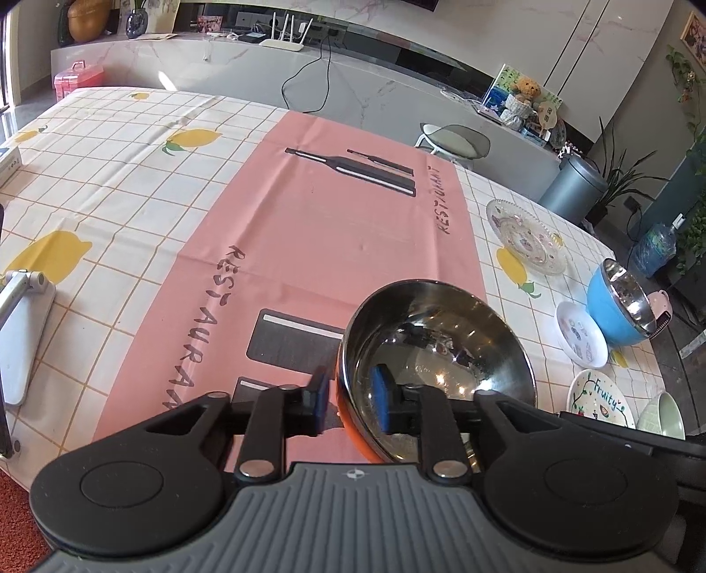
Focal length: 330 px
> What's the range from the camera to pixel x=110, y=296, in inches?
~8.1 inches.
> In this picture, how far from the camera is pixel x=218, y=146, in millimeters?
~359 millimeters.
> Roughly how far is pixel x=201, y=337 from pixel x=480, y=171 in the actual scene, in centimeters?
~161.3 centimeters.
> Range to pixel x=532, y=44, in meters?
~1.112 meters.
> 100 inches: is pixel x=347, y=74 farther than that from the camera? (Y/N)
N.
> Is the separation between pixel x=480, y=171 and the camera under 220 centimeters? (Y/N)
Y.
